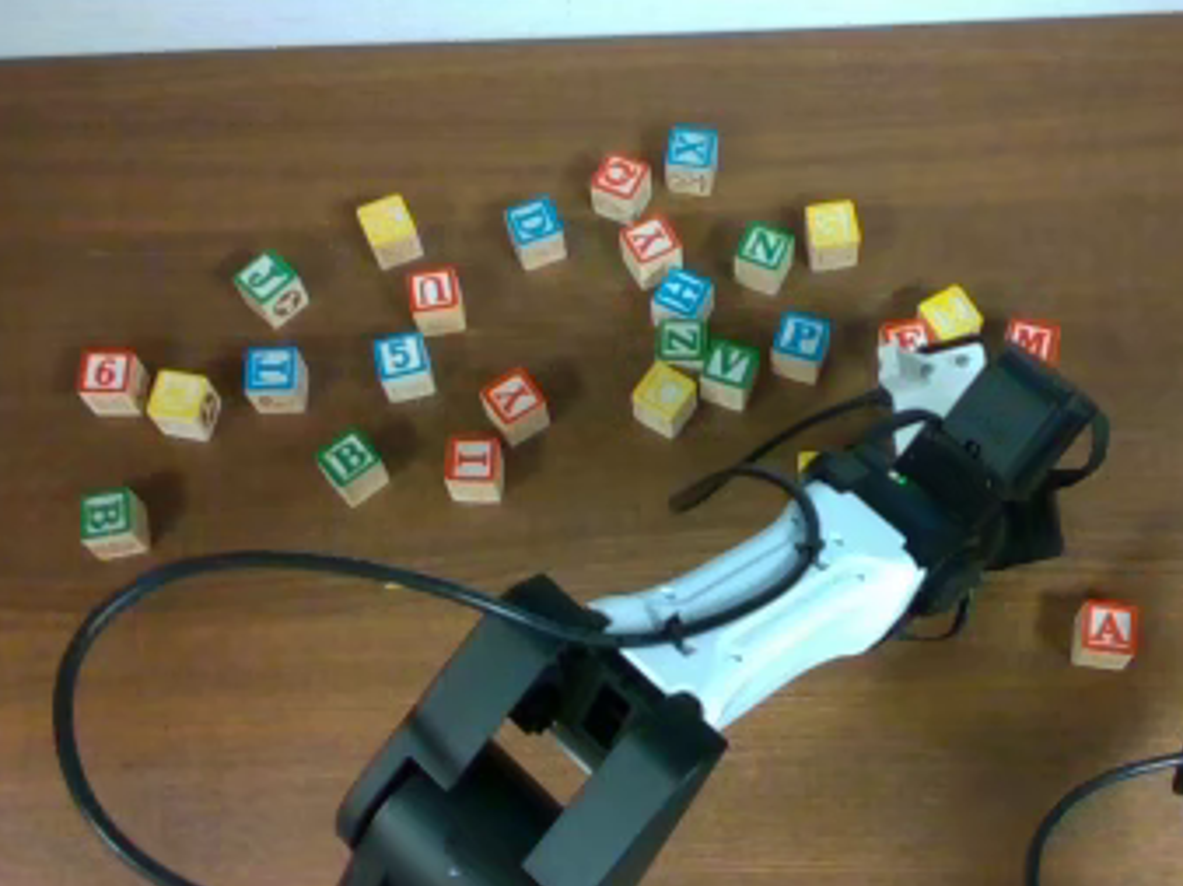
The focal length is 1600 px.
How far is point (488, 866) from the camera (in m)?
0.533
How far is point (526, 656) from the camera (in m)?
0.530
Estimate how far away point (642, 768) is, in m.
0.515
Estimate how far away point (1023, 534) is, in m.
0.858
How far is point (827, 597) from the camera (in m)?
0.619
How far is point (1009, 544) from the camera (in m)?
0.861
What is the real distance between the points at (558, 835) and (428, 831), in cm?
4.8
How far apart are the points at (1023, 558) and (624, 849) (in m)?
0.403
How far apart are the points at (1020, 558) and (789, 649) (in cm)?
29.9
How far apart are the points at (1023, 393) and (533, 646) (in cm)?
29.9
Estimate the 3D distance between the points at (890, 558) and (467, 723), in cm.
20.2
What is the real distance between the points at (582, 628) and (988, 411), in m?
0.275
